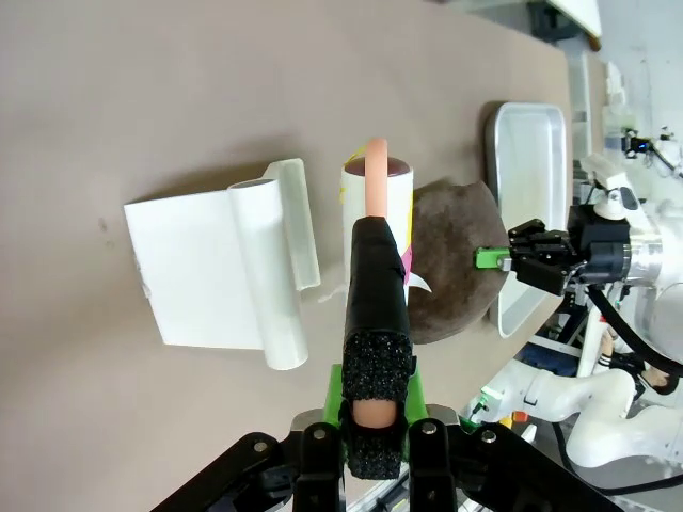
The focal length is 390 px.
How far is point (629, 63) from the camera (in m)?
2.232
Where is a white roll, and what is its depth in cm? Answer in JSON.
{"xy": [254, 200], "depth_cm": 18.4}
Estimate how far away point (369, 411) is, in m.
0.109
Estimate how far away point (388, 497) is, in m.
0.754
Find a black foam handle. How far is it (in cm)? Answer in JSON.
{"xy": [376, 304], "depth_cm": 11.8}
